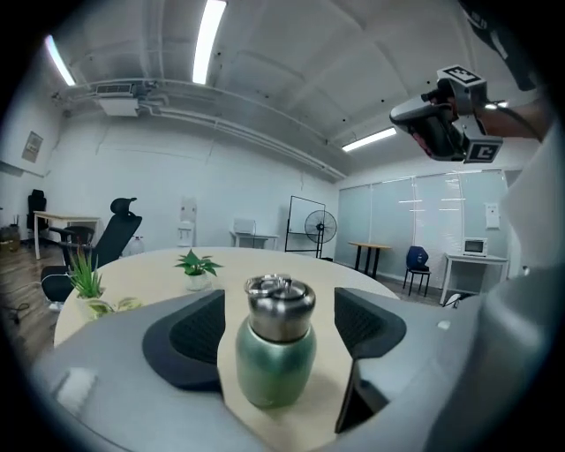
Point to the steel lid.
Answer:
[279, 305]

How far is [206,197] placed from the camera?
230.1cm

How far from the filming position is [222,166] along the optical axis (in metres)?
2.445

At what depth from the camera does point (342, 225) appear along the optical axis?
3829mm

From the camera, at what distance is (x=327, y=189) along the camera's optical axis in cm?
403.5

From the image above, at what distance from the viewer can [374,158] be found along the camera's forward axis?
9.972 ft

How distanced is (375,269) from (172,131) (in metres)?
5.029

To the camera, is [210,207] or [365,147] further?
[365,147]

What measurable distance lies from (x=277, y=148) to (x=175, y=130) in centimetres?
220.1

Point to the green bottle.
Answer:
(272, 371)

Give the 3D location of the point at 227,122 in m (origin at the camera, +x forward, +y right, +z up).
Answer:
(1.937, -0.982, 1.838)

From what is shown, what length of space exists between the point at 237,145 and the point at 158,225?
225.6cm

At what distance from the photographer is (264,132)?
9.496 feet

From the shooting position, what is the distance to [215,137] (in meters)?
2.343

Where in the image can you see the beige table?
(150, 265)

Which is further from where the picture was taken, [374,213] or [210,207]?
[374,213]

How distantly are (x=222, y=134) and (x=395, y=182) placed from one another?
13.601 feet

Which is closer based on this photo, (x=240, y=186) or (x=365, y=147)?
(x=240, y=186)

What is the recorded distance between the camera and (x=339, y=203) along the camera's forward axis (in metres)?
4.002

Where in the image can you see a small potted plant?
(196, 267)

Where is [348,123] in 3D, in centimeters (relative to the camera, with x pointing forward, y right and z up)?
(264.3, 164.3, 253.8)

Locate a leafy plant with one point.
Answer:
(86,281)
